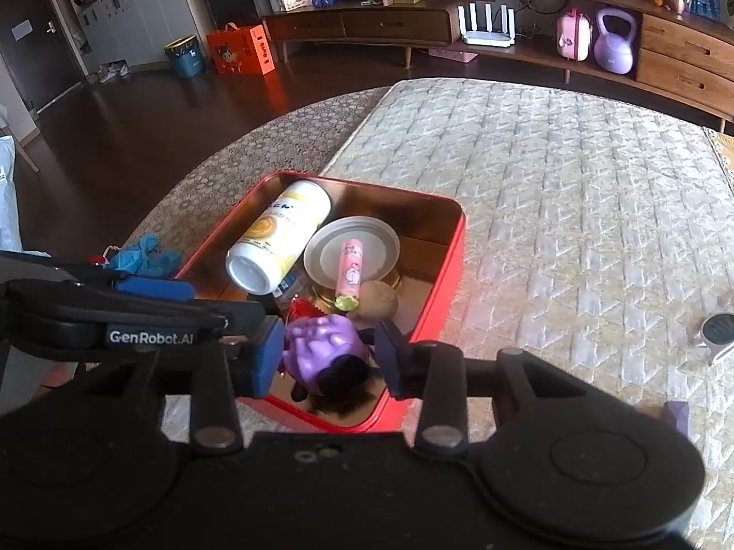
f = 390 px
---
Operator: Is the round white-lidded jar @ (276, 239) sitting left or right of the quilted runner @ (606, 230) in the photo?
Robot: left
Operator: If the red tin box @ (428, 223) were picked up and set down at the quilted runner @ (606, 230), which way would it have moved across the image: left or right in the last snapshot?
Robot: right
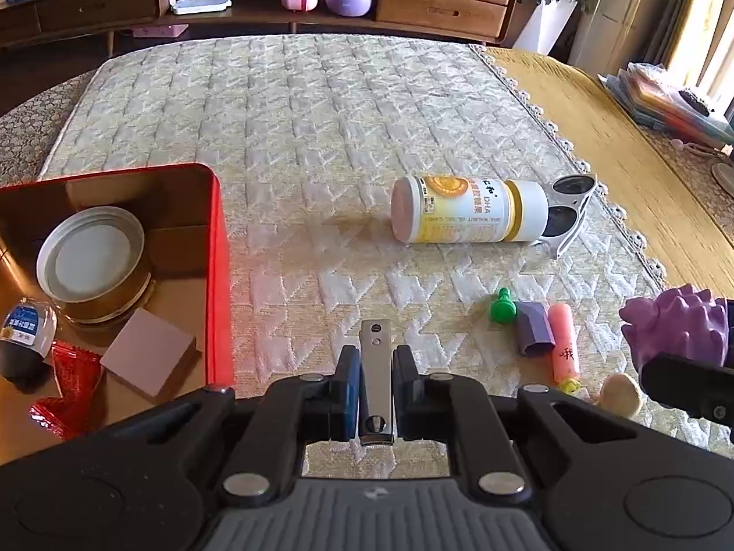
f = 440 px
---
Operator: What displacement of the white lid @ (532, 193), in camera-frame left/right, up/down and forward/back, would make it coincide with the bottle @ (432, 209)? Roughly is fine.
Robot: 3 inches left, 1 inch down, 1 inch back
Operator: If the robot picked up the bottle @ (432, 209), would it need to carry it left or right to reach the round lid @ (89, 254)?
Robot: left
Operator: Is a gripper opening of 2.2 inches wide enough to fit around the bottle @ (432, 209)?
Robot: yes
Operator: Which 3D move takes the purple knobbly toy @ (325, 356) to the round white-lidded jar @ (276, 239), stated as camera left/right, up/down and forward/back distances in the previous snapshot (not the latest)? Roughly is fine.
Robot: 1 inch left, 3 inches up, 2 inches forward
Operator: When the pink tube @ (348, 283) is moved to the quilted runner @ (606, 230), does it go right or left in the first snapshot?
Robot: right
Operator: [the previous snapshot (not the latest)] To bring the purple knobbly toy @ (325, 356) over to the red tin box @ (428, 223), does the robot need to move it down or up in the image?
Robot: up
